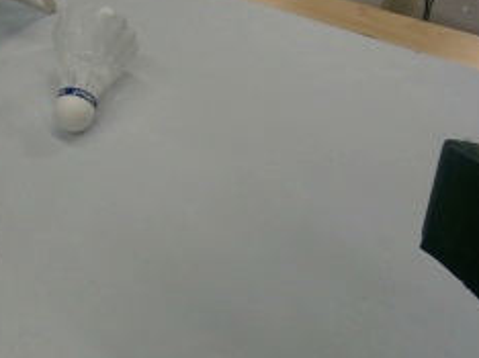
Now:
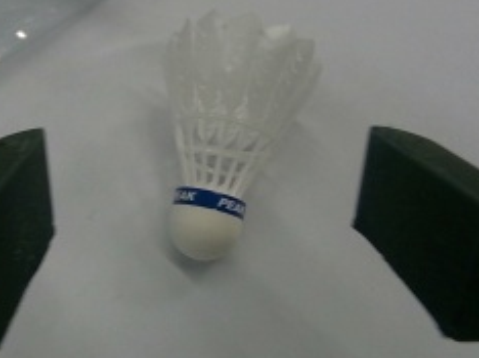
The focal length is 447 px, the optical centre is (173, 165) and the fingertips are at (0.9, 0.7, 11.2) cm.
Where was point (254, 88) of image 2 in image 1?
[94, 37]
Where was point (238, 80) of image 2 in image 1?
[85, 34]
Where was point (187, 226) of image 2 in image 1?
[63, 108]
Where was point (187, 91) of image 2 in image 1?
[61, 42]
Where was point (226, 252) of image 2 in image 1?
[87, 126]
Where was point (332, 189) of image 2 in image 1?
[153, 104]
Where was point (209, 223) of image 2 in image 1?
[74, 104]
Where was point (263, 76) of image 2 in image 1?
[98, 31]
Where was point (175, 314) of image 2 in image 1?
[57, 162]
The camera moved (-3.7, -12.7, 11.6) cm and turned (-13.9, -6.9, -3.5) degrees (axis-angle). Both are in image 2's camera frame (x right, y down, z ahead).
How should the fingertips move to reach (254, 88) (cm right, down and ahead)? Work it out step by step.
In image 1: (94, 37)
Lens distortion: small
Corrected for the turn = (94, 37) rotated by (13.9, 6.9, 3.5) degrees = (155, -93)
Shift in y = -93 - 88 = -181 px
Pixels from centre = -93 - 165 = -258 px
Depth = (focal length * move down - pixels from centre * move ahead) / shift = (447 * (-12.7) - (-258) * 11.6) / (-181) = (-5676.9 - (-2992.8)) / (-181) = -2684.1 / (-181) = 14.8 cm
Right of the camera = (x - centre x) * depth / focal length = (254 - 173) * 14.8 / 447 = 2.7 cm
Down from the camera = (y - centre y) * depth / focal length = (88 - 165) * 14.8 / 447 = -2.5 cm
From the fingertips = (right, down, depth) - fingertips = (2.7, -2.5, 14.8) - (0.9, 0.7, 11.2) = (1.8, -3.2, 3.6) cm
Would the fingertips close on that exact spot? no
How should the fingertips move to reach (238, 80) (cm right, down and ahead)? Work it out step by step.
In image 1: (85, 34)
Lens distortion: small
Corrected for the turn = (85, 34) rotated by (13.9, 6.9, 3.5) degrees = (146, -96)
Shift in y = -96 - 80 = -176 px
Pixels from centre = -96 - 165 = -261 px
Depth = (focal length * move down - pixels from centre * move ahead) / shift = (447 * (-12.7) - (-261) * 11.6) / (-176) = (-5676.9 - (-3027.6)) / (-176) = -2649.3 / (-176) = 15.1 cm
Right of the camera = (x - centre x) * depth / focal length = (238 - 173) * 15.1 / 447 = 2.2 cm
Down from the camera = (y - centre y) * depth / focal length = (80 - 165) * 15.1 / 447 = -2.9 cm
From the fingertips = (right, down, depth) - fingertips = (2.2, -2.9, 15.1) - (0.9, 0.7, 11.2) = (1.3, -3.6, 3.9) cm
Would the fingertips close on that exact spot? no
